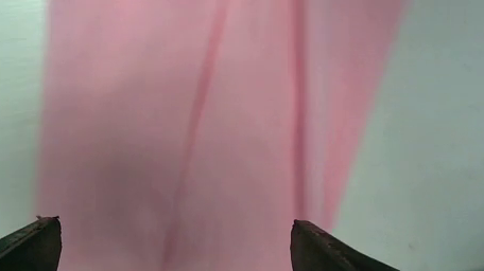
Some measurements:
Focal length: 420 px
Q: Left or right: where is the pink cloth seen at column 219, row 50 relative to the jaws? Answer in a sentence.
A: The lateral correction needed for the pink cloth seen at column 219, row 50 is to the right.
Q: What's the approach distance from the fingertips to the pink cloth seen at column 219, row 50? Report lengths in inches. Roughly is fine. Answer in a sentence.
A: The axial distance from the jaws to the pink cloth seen at column 219, row 50 is 6 inches.
